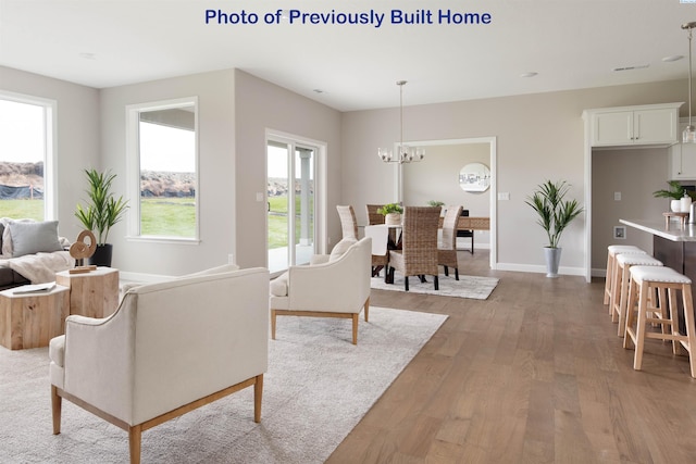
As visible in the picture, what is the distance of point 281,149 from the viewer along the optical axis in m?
6.52

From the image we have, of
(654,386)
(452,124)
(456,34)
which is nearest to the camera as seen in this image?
(654,386)

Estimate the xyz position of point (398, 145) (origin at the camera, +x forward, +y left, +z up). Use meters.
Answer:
(7.66, -0.86, 1.48)

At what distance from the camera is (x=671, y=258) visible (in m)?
3.66

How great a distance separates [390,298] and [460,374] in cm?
215

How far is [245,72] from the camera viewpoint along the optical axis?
5.52 m

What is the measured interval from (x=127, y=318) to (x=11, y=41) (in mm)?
4440

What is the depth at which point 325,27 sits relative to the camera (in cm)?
408

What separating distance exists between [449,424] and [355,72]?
14.7 feet

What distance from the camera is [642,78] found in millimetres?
5863

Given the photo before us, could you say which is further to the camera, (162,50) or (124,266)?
(124,266)

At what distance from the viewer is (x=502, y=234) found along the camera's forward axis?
6988 mm

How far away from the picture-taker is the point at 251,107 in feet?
18.6

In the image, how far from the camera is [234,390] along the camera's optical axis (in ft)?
6.78

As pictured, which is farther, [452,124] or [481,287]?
[452,124]

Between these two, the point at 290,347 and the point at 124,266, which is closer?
the point at 290,347

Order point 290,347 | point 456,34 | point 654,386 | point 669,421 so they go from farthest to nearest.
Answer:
1. point 456,34
2. point 290,347
3. point 654,386
4. point 669,421

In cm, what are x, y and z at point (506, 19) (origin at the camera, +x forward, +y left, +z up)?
(390, -137, 185)

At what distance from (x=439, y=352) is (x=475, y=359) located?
257 mm

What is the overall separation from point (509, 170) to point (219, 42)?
4.56 m

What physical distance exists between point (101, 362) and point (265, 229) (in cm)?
429

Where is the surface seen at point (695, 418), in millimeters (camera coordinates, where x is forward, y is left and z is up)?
(2211, -1711, -921)

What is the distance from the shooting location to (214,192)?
5551mm
